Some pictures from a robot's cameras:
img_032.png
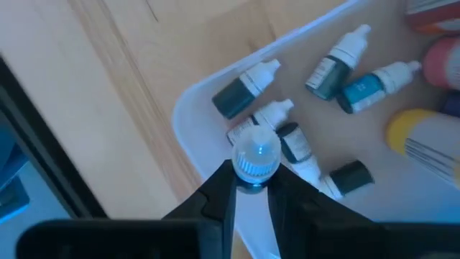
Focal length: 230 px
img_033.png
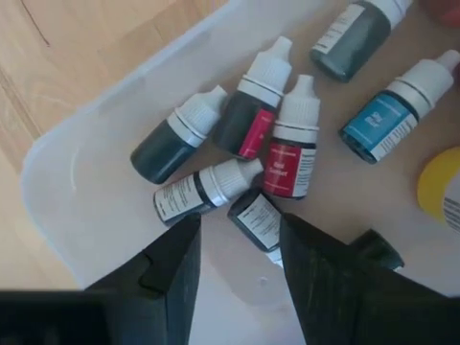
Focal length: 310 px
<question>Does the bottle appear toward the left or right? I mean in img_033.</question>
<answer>right</answer>
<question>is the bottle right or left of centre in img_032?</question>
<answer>right</answer>
